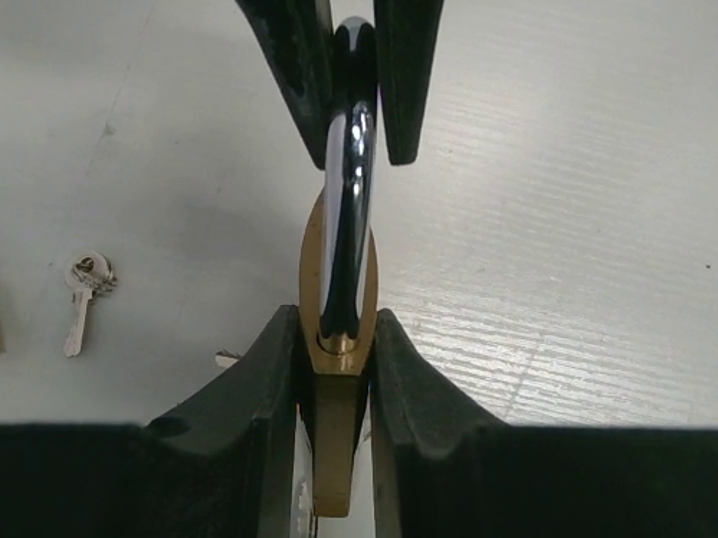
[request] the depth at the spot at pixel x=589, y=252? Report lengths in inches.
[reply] 7.4 in
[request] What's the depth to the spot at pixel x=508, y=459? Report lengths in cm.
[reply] 3.3 cm
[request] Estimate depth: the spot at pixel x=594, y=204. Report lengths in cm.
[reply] 19.1 cm
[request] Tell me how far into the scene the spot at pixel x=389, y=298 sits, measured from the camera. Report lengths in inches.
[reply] 7.2 in
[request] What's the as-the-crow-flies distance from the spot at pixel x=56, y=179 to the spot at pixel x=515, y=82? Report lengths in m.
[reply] 0.167 m
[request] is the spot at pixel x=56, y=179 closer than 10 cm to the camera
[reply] no
